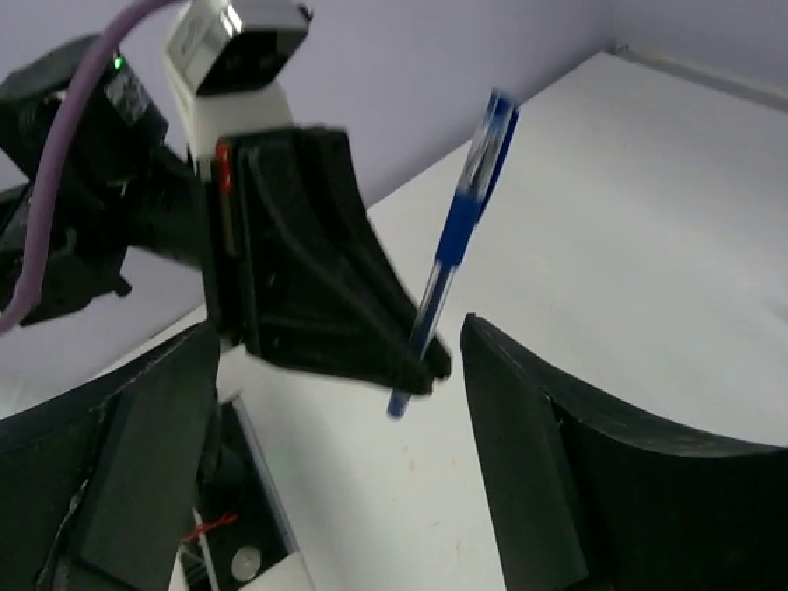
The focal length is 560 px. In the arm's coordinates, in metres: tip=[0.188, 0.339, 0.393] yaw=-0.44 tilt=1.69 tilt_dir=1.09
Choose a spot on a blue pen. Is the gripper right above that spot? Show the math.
Blue pen: at (493, 136)
Spot straight below the gripper: below the image
Offset right in the image ≈ 0.054 m
Offset up in the image ≈ 0.062 m
Image right, in the arm's axes = (cos(yaw), sin(yaw)) = (cos(-0.44), sin(-0.44)) = (0.905, -0.426)
Image up, in the arm's axes = (-sin(yaw), cos(yaw)) = (0.426, 0.905)
Move = offset right × image right + offset up × image up = 0.054 × (0.905, -0.426) + 0.062 × (0.426, 0.905) = (0.075, 0.033) m
New position = tip + move = (0.188, 0.339) + (0.075, 0.033) = (0.263, 0.372) m
Length of the move = √(0.075² + 0.033²) = 0.082 m
Lined up (within 0.02 m)? 0.082 ≥ 0.02, so no
